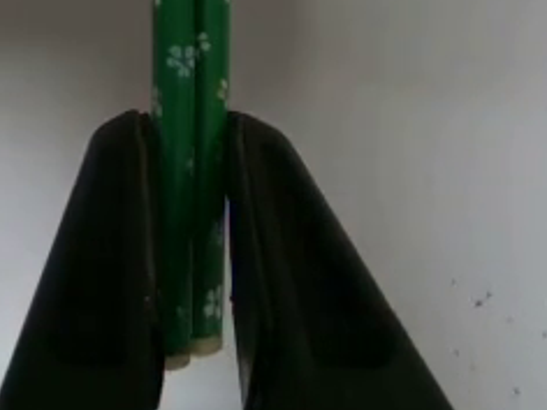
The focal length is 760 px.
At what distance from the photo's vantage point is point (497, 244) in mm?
200

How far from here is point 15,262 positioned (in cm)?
17.3

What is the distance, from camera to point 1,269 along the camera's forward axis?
173 millimetres

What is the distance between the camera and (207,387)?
176mm
